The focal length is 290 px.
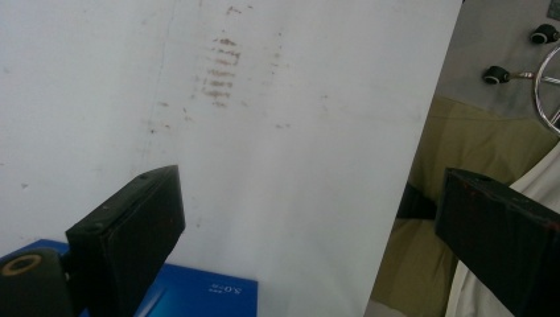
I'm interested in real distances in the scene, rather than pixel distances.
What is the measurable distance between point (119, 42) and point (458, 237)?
1.123 ft

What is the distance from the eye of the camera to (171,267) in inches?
12.49

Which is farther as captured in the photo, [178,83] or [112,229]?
[178,83]

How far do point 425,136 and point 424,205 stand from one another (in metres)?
0.142

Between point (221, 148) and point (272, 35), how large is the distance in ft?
0.447

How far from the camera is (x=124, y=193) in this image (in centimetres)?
7.5

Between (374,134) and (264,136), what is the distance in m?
0.127

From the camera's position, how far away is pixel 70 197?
312 millimetres

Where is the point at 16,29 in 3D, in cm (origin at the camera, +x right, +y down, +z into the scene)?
(-26.9, -13.3, 29.2)

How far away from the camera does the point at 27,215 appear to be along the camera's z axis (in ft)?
1.017

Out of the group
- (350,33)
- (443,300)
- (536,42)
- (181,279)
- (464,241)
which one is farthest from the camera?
(536,42)

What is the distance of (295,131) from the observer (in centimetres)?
32.4

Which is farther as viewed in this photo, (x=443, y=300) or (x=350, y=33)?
(x=443, y=300)

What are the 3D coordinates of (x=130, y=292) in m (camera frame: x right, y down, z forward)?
(-0.036, 0.032, 0.067)

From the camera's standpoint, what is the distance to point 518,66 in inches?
40.27

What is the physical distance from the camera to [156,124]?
311 millimetres

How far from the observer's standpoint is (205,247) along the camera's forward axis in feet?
1.075
